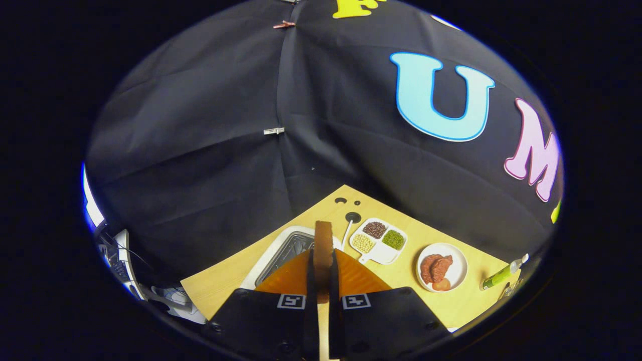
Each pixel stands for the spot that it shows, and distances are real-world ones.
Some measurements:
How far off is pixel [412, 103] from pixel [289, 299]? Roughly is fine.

~56 cm

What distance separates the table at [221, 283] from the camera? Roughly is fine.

About 30 cm.

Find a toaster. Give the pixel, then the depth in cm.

I can't answer that: there isn't a toaster in the photo.

